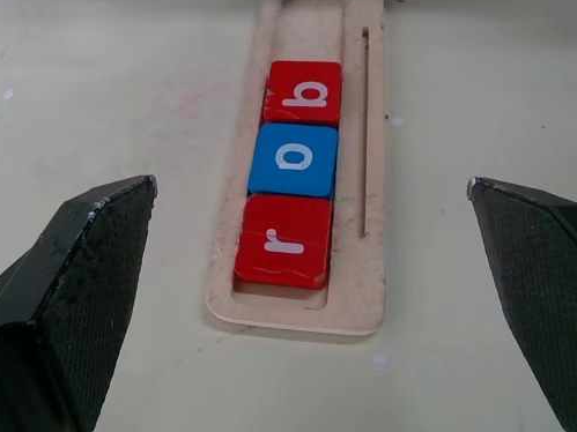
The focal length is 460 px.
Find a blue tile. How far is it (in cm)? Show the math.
Pixel: (293, 162)
Opposite edges: (254, 157), (334, 163)
Apparent size = √((334 − 254)² + (163 − 157)²) = 80 px
Physical size ≈ 3.1 cm
Depth = focal length × physical size ÷ apparent size = 460 × 3.1 ÷ 80 = 17.8 cm
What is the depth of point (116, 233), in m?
0.080
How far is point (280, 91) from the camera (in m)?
0.191
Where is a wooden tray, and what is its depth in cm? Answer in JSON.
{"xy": [303, 25], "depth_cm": 22.0}
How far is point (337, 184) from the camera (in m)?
0.172
